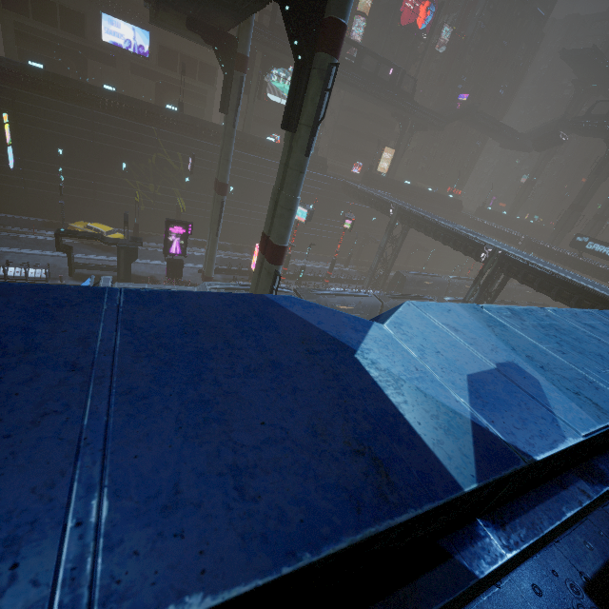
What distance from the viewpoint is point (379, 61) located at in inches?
1555

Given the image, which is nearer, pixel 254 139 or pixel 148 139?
pixel 148 139

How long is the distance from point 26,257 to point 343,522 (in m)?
35.3

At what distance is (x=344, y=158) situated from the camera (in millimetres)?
55281

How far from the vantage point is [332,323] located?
163 cm

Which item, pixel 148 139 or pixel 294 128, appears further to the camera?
pixel 148 139

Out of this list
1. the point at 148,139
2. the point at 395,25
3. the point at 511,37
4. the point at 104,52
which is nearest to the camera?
the point at 148,139

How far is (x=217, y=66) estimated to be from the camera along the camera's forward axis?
44500 mm

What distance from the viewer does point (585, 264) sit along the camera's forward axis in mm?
43938

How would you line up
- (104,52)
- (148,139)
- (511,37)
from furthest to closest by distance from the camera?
(511,37) → (104,52) → (148,139)

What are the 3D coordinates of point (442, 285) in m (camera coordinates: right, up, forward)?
(18.75, 2.53, 41.53)

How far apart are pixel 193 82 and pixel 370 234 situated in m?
35.4

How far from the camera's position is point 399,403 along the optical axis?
121 centimetres

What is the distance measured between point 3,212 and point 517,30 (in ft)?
281

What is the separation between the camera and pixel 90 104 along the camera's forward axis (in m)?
30.8

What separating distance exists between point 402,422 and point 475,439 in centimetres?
30

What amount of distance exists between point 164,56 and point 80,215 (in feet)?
84.3

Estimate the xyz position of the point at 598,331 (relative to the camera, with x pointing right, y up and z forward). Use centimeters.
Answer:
(290, -27, 301)

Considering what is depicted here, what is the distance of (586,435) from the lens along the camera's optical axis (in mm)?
1385

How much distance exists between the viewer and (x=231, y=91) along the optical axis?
76.5 ft

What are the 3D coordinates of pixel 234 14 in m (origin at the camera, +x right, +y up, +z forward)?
(-4.06, 16.82, 17.67)

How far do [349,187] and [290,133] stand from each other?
106 feet
